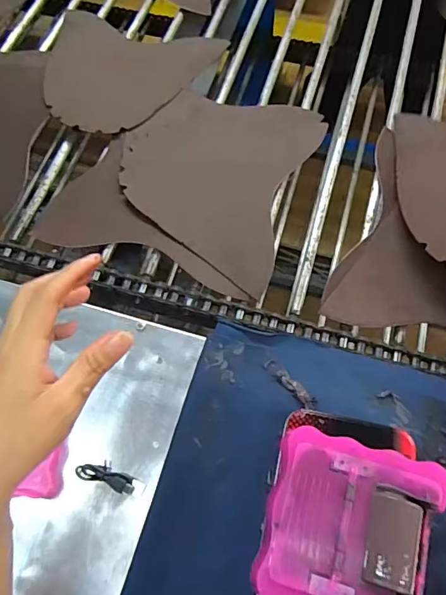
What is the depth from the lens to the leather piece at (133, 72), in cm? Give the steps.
Edge pixels: (63, 22), (221, 55)
Real size across the line of sight ≈ 23.0 cm
Size in the image = √((221 − 63)² + (55 − 22)²) = 161 px
Focal length ≈ 470 px
Depth = focal length × real size / size in the image = 470 × 23.0 / 161 = 67.1 cm
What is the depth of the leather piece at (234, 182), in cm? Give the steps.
Edge pixels: (289, 106), (218, 293)
Real size across the line of sight ≈ 25.0 cm
Size in the image = √((289 − 218)² + (293 − 106)²) = 200 px
Depth = focal length × real size / size in the image = 470 × 25.0 / 200 = 58.8 cm
